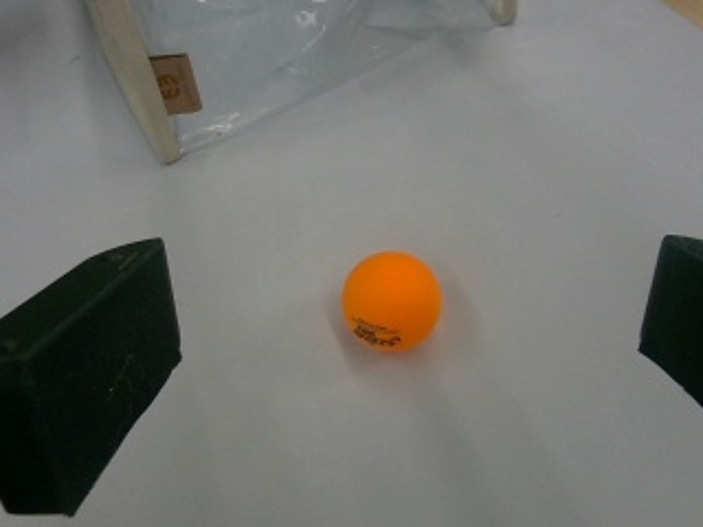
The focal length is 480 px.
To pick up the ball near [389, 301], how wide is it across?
~3.8 cm

